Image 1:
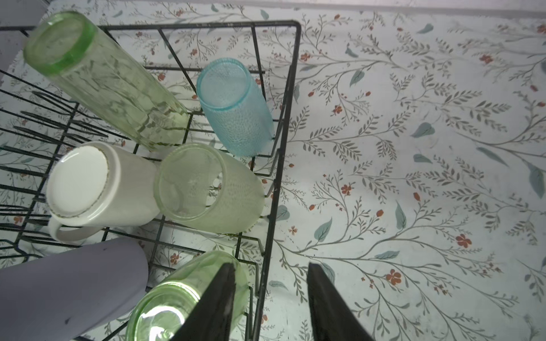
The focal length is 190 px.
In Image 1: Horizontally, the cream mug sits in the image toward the left.
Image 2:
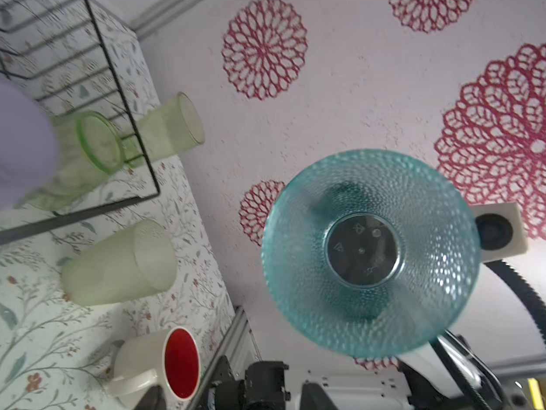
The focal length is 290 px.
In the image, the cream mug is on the left.
